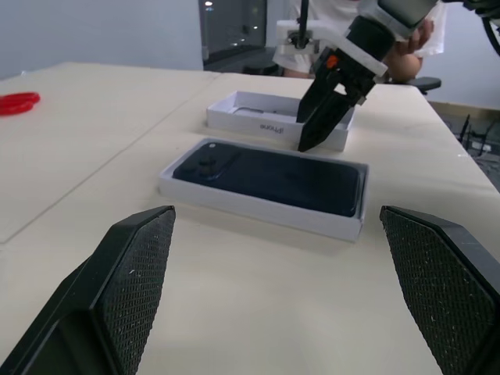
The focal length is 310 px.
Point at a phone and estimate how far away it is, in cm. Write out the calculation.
Position in the image: (240, 163)
Endpoints: (185, 160), (360, 193)
Span in the image = sqrt((360 - 185)**2 + (193 - 160)**2) = 178 px
Physical span ~ 15.9 cm
Depth = focal length * physical span / span in the image = 310 * 15.9 / 178 = 27.7 cm
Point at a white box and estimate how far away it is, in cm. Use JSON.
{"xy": [326, 224], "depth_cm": 23.0}
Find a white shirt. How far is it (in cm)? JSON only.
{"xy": [339, 13], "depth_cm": 82.0}
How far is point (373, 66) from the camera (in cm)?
29.5
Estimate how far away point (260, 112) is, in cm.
45.3
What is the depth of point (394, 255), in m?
0.095
